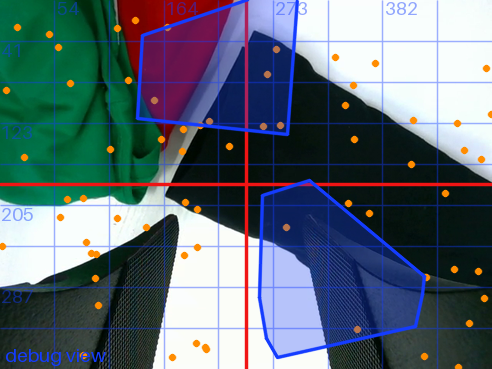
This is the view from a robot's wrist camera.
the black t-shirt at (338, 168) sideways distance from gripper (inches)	right by 3.0
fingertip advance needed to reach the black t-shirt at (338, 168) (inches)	3.1
